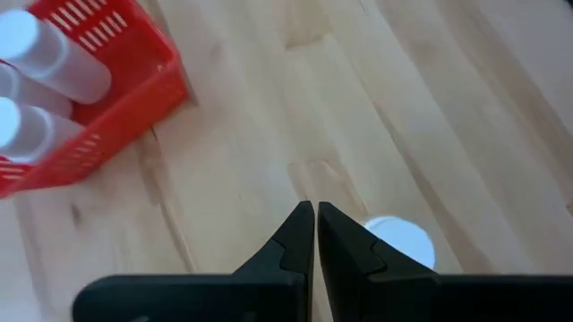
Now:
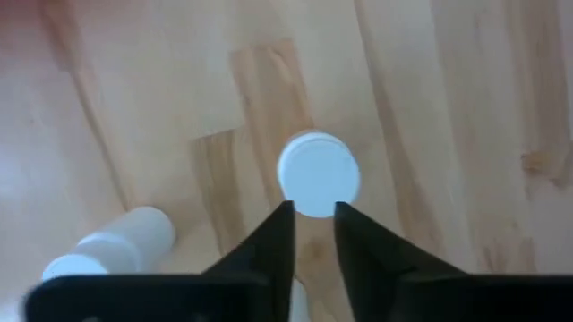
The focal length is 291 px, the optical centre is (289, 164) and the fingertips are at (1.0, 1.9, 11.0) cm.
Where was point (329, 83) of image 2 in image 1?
[371, 173]
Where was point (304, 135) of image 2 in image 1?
[367, 222]
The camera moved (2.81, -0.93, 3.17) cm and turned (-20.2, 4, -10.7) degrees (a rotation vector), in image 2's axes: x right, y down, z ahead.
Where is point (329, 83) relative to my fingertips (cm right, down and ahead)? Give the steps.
Match in image 1: (371, 173)
Lens distortion: small
With the camera's turn undone = (371, 173) rotated by (20.2, -4, 10.7) degrees = (359, 82)
Shift in x = 359 − 329 = 30 px
Pixels from centre = 359 − 289 = 70 px
Depth = (focal length × move right − pixels from centre × move ahead) / shift = (291 × 2.81 − 70 × 3.17) / 30 = (817.71 − 221.9) / 30 = 595.81 / 30 = 19.9 cm
Right of the camera = (x − centre x) × depth / focal length = (329 − 289) × 19.9 / 291 = 2.7 cm
Down from the camera = (y − centre y) × depth / focal length = (83 − 164) × 19.9 / 291 = -5.5 cm
From the fingertips = (right, down, depth) − fingertips = (2.7, -5.5, 19.9) − (1.0, 1.9, 11.0) = (1.7, -7.4, 8.9) cm
Between the fingers? no
